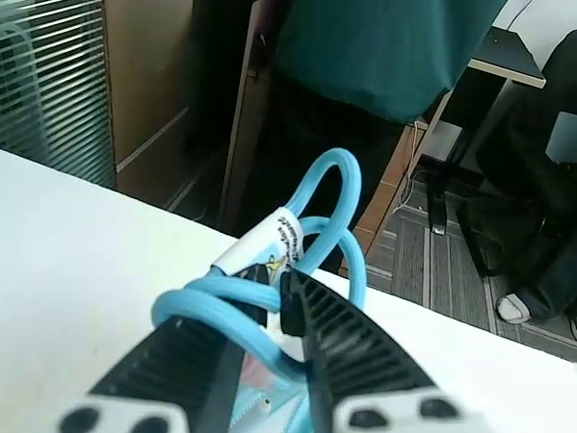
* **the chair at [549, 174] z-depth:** 161.0 cm.
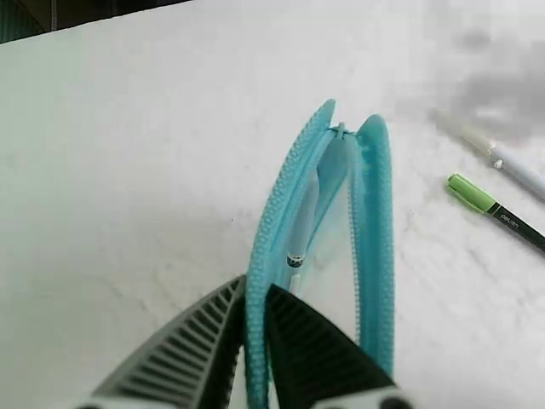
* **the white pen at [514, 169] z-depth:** 34.0 cm.
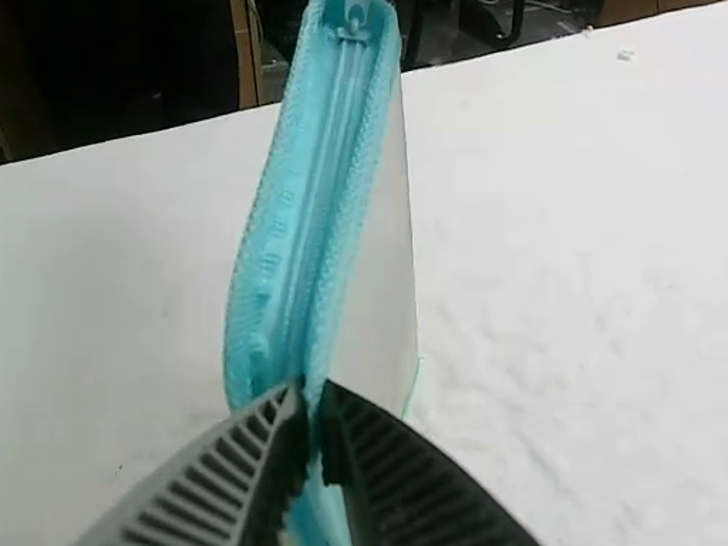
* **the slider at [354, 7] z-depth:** 16.9 cm.
